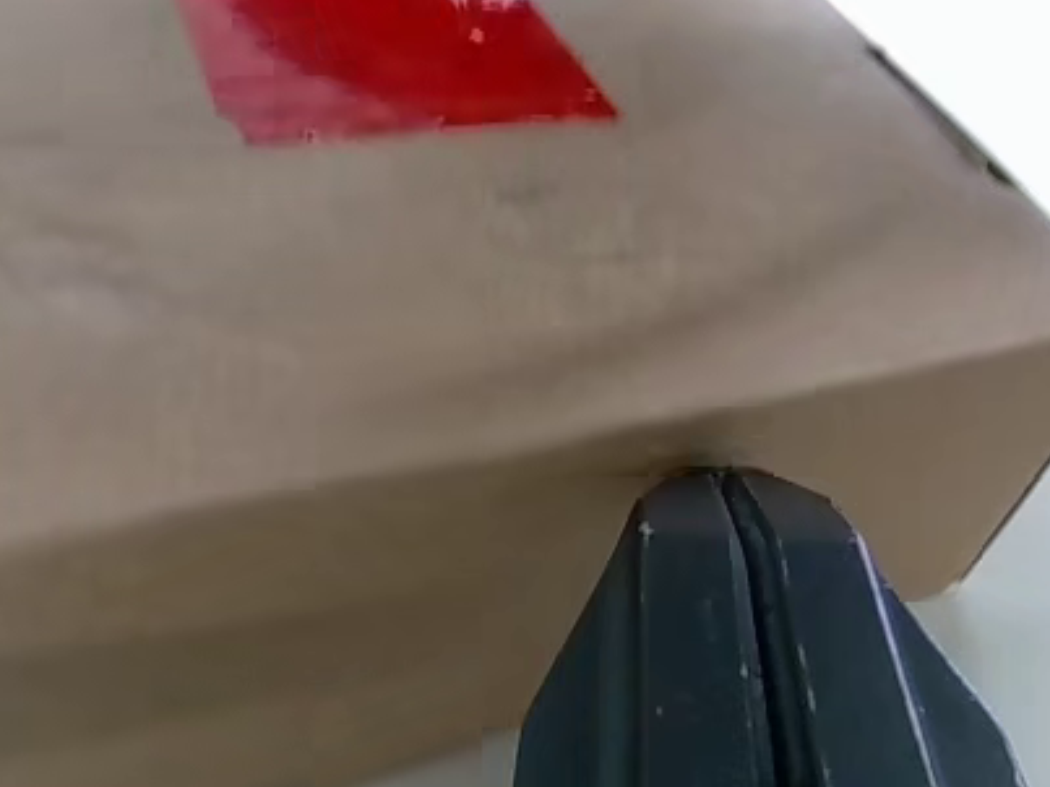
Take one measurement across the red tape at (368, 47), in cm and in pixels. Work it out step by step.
True size ≈ 4.4 cm
Edges: (199, 53), (558, 41)
Size in the image = √((558 − 199)² + (53 − 41)²) = 359 px
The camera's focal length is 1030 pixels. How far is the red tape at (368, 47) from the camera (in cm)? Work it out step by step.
Depth = focal length × true size / size in the image = 1030 × 4.4 / 359 = 12.6 cm
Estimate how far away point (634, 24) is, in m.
0.14
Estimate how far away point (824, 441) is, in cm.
10.3
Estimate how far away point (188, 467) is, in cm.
8.1
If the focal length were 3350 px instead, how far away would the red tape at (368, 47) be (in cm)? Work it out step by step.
Depth = focal length × true size / size in the image = 3350 × 4.4 / 359 = 41.1 cm
